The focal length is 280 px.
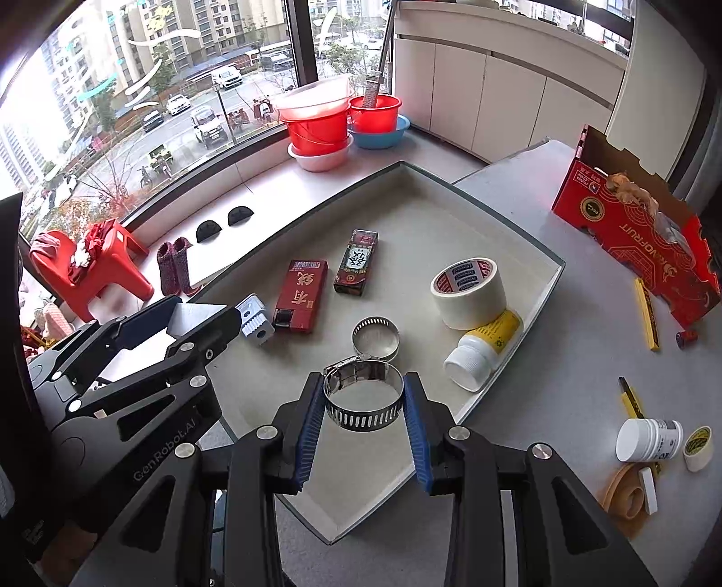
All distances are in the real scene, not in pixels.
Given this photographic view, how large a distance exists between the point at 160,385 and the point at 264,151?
1485 millimetres

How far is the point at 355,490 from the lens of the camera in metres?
0.16

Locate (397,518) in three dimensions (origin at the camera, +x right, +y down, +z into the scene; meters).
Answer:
(0.023, 0.143, 0.151)

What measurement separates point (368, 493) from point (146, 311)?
18.8 cm

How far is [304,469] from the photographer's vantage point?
2.85 inches

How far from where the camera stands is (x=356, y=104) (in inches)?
47.29

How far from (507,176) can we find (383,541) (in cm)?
43.8

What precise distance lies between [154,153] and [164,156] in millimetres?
69

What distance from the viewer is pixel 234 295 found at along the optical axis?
230 mm

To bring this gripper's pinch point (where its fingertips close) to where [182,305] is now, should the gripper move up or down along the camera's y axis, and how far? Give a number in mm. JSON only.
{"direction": "up", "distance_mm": 39}

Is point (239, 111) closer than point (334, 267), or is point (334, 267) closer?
point (334, 267)

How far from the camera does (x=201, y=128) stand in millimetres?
1017

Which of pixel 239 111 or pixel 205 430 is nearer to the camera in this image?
pixel 205 430

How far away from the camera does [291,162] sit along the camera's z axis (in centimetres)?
131.9

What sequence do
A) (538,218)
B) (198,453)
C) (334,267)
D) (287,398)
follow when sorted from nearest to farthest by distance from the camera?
(198,453), (287,398), (334,267), (538,218)

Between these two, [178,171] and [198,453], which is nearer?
[198,453]

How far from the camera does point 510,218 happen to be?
0.923 feet

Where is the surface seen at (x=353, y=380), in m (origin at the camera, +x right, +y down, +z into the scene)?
(-0.005, 0.034, 0.131)

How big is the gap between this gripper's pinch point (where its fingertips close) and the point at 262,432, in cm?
6.2

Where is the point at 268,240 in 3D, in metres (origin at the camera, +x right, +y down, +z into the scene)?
(-0.084, -0.059, 0.227)

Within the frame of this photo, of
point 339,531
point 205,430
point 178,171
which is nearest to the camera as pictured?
point 205,430

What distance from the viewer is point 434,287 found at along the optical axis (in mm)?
198

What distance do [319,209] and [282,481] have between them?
232 mm

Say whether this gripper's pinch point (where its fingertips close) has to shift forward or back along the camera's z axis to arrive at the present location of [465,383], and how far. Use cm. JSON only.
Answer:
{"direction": "forward", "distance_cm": 5.0}

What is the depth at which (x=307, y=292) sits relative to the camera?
0.22 metres

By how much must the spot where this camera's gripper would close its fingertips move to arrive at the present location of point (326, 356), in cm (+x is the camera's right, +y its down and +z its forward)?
(-3.0, -0.1, 7.8)

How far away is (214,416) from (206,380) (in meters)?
0.01
